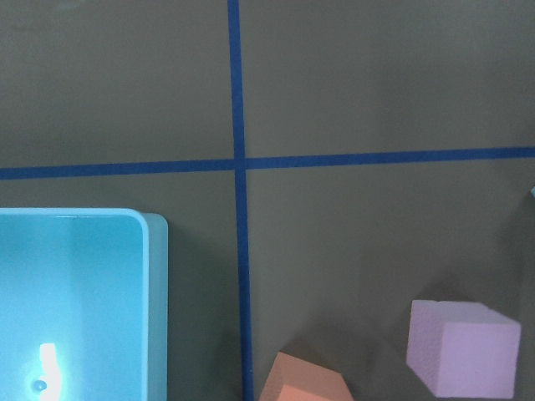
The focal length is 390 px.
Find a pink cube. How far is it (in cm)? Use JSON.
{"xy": [463, 344], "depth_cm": 28.6}
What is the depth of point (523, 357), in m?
0.368
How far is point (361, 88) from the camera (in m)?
0.351
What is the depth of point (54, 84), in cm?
34.1
